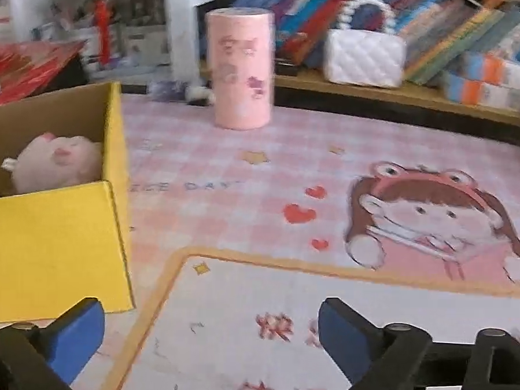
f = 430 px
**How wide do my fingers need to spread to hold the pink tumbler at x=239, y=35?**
The physical width of the pink tumbler at x=239, y=35 comes out to 86 mm.

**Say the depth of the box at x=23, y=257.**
From where the picture was taken, the box at x=23, y=257 is about 285 mm away.

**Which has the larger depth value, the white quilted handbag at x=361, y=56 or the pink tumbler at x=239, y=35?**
Between the pink tumbler at x=239, y=35 and the white quilted handbag at x=361, y=56, the one that lies farther from the camera is the white quilted handbag.

